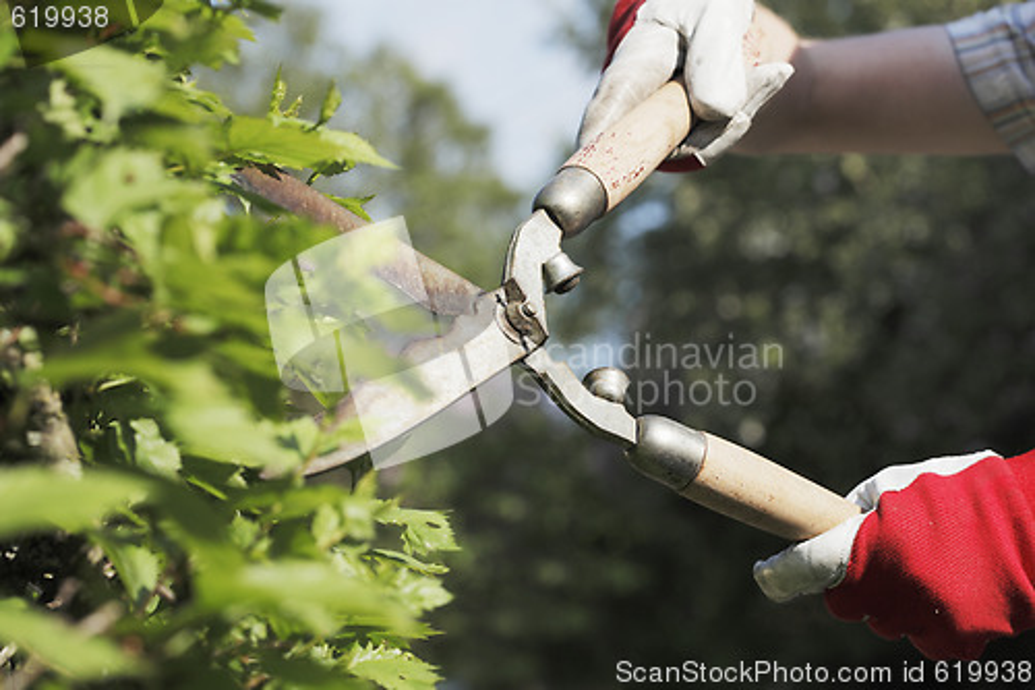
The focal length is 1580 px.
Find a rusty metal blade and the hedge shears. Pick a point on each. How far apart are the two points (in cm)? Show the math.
Rusty metal blade: at (344, 220), depth ~ 98.4 cm
Hedge shears: at (524, 342), depth ~ 103.3 cm
Gap in the image plane ~ 13.5 cm
Depth gap = 103.3 - 98.4 = 4.9 cm
Total distance = sqrt(gap in the image plane**2 + depth gap**2) = sqrt(13.5**2 + 4.9**2) = 14.4 cm
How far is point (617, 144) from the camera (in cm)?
111.6
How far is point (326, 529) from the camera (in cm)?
70.9
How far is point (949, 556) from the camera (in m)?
1.083
